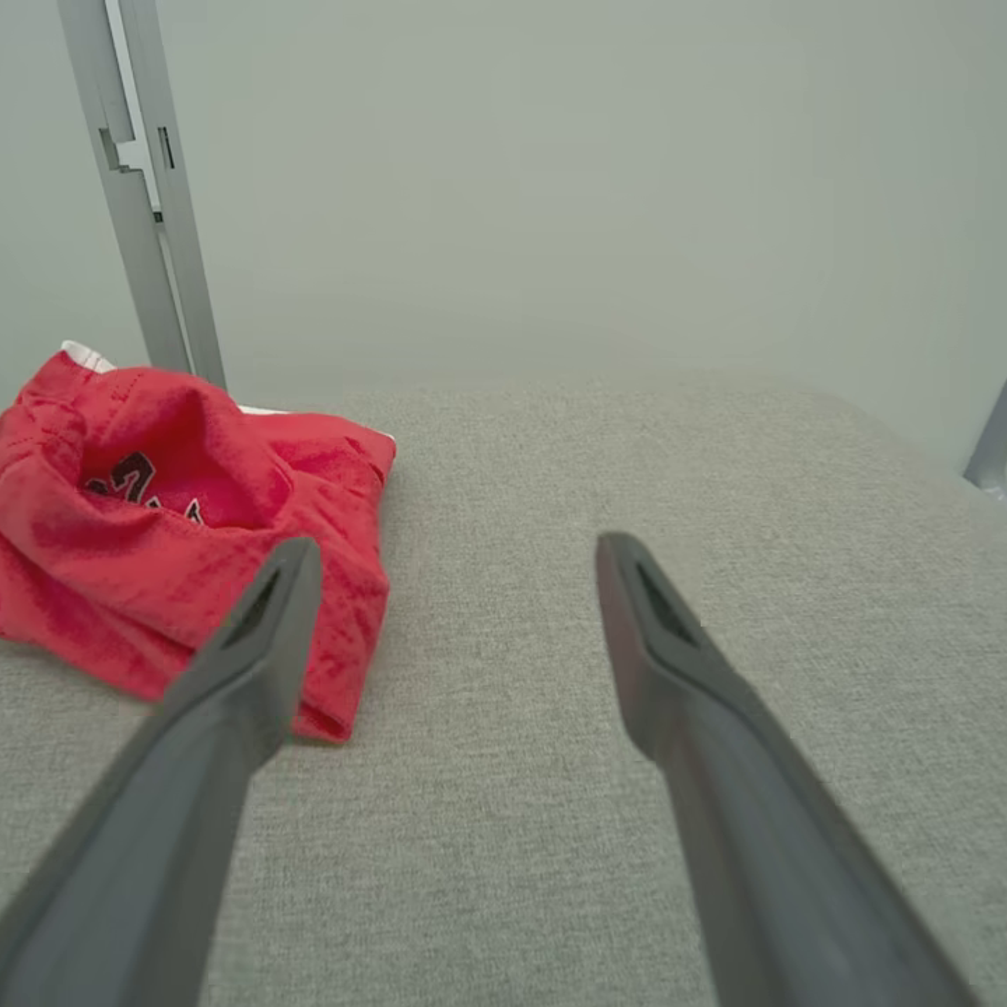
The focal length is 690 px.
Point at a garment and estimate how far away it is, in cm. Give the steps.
Position in the image: (136, 487)
Endpoints: (122, 689), (208, 384)
Size in pixels = √((208 − 122)² + (689 − 384)²) = 317 px
Actual size ≈ 10.3 cm
Depth = focal length × actual size / size in pixels = 690 × 10.3 / 317 = 22.4 cm
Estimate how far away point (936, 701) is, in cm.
23.4
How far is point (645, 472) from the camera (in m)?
0.353
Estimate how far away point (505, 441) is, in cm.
38.0
